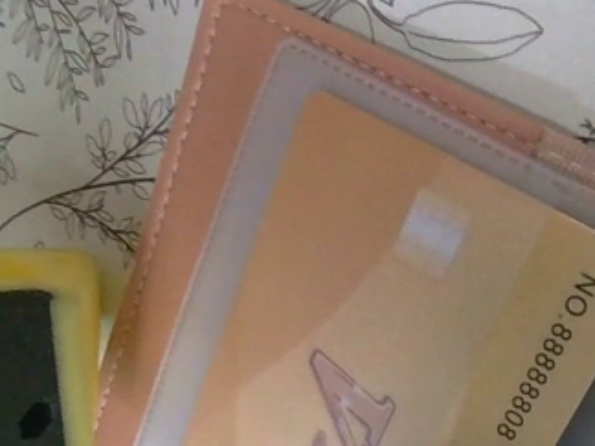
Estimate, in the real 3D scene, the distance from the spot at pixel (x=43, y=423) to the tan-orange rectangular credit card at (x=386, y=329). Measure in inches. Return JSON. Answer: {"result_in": 2.2}
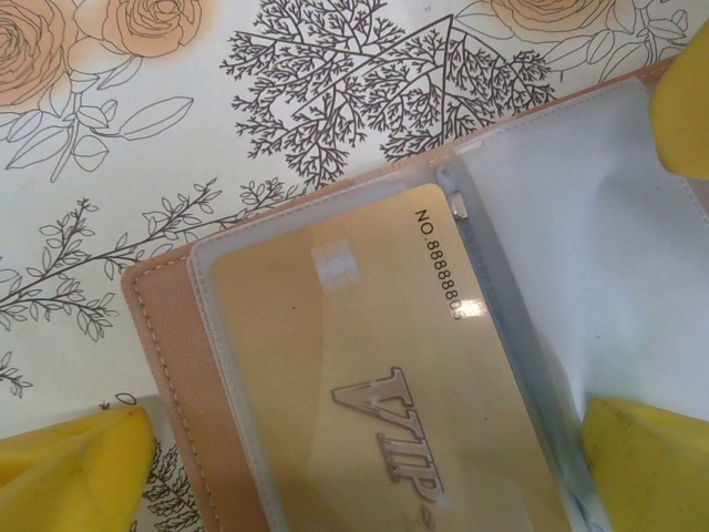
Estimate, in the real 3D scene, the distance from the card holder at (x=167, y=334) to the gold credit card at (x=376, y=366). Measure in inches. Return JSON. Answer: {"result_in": 1.9}
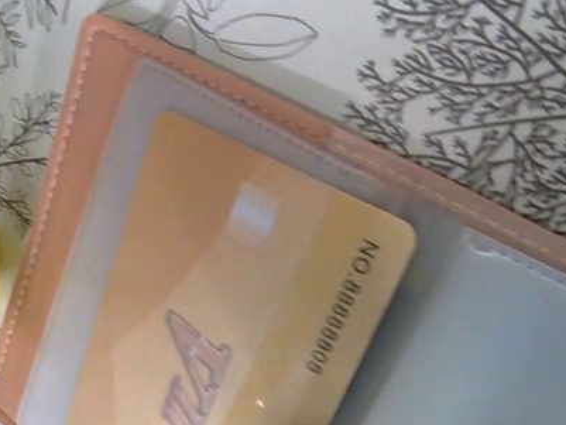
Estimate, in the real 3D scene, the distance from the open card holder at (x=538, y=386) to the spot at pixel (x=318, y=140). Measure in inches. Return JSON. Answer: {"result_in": 2.2}
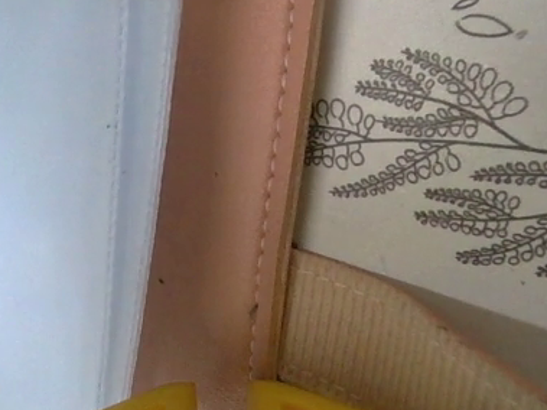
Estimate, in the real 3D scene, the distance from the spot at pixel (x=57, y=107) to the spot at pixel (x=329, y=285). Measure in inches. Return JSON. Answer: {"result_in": 2.0}
